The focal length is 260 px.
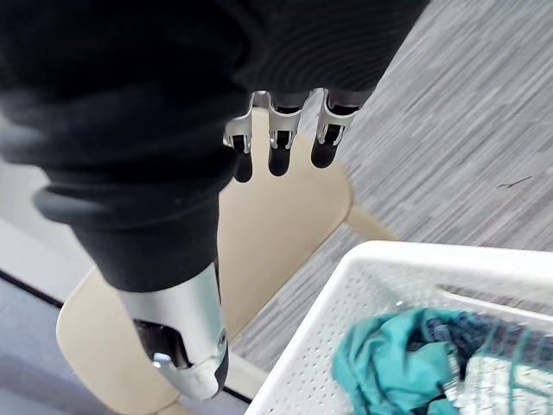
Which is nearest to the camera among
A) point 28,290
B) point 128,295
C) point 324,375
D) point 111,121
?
point 111,121

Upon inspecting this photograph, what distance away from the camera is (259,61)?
5.6cm

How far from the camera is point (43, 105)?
0.132 feet

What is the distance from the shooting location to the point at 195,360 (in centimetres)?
7.6

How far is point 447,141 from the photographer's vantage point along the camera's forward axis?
1.154 m

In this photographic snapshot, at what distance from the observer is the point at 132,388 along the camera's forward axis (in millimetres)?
322

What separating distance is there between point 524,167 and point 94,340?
45.23 inches

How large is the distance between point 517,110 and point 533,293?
1.172 m

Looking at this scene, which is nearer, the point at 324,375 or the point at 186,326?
the point at 186,326

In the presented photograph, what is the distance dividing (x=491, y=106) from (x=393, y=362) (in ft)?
4.234

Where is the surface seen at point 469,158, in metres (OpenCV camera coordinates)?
(0.762, -0.224, 0.993)

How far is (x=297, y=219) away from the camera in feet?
1.035

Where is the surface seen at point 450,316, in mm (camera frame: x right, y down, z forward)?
(173, 93, 249)

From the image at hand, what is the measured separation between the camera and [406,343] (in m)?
0.261

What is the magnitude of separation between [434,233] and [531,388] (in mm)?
810

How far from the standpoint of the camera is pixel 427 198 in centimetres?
103.0

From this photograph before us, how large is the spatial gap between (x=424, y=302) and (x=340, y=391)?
0.125 metres

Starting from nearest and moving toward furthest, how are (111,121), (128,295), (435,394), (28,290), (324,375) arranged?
(111,121) → (128,295) → (435,394) → (324,375) → (28,290)

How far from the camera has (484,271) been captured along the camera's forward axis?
186 millimetres

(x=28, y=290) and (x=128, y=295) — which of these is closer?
(x=128, y=295)

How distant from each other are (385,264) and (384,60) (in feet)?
0.740

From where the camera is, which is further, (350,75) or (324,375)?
(324,375)

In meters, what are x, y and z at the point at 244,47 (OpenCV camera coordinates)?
(-0.005, -0.033, 0.051)
